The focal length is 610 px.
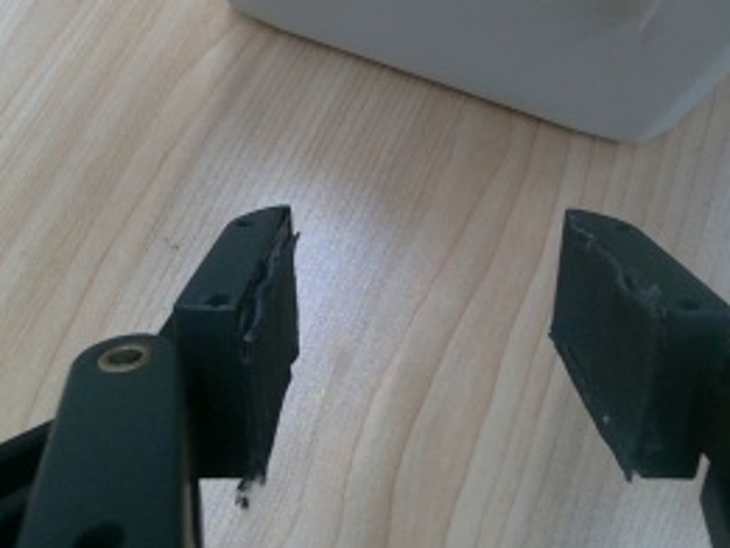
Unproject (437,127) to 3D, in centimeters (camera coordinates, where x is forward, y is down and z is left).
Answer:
(20.1, -4.9, -2.5)

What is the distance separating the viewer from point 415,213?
195mm

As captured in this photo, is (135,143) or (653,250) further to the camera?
(135,143)

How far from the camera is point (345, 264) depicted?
19.4 centimetres

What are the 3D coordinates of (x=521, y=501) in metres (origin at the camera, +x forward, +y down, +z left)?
(0.174, 0.066, -0.045)

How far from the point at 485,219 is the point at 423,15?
65mm

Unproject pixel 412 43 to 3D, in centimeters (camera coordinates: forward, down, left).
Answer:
(18.1, -6.9, -1.5)

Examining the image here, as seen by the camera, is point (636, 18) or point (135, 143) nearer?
point (636, 18)

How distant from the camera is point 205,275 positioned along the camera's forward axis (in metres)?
0.086

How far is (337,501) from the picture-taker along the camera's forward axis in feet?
0.584

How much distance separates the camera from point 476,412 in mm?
181

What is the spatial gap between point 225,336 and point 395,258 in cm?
11.8

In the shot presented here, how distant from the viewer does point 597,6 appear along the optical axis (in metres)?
0.134

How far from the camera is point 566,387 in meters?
0.180

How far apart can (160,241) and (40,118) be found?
0.064 m

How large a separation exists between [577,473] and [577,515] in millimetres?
12

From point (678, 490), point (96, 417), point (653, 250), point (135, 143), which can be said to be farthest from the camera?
point (135, 143)

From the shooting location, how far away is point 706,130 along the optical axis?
194mm

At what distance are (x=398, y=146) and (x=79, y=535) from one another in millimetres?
166

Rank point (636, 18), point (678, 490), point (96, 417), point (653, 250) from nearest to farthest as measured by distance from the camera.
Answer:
point (96, 417) → point (653, 250) → point (636, 18) → point (678, 490)

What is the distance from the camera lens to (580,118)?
0.183 metres

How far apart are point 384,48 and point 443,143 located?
36 mm
